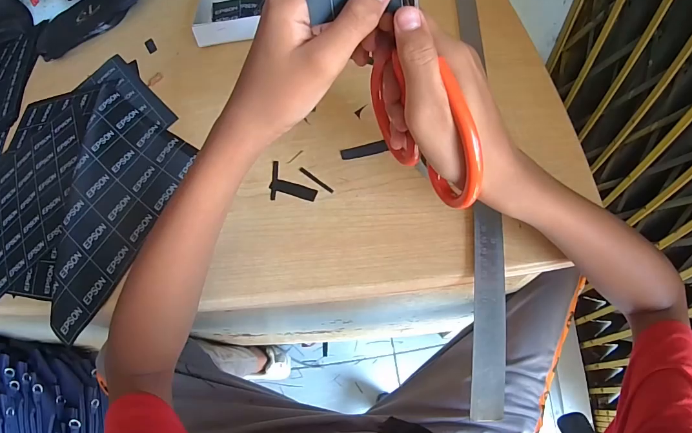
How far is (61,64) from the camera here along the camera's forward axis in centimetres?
48.5

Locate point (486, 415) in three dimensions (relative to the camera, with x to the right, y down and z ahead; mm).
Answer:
(106, 153, 264)

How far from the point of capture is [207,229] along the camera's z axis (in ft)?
0.869

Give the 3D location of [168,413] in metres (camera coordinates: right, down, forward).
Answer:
(-0.139, 0.150, 0.256)

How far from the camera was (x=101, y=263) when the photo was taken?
34.1 cm

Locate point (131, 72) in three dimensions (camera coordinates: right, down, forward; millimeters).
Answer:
(-291, -191, 451)

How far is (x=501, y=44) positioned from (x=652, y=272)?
30.8 centimetres

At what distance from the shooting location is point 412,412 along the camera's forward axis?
1.539 ft

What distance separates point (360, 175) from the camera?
0.359 metres

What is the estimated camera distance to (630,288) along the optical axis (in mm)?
256

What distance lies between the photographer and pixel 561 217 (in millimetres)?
237

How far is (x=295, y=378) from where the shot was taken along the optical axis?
3.233 feet

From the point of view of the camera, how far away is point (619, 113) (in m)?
0.667

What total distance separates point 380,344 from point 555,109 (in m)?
0.791

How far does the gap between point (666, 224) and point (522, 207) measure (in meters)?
0.696
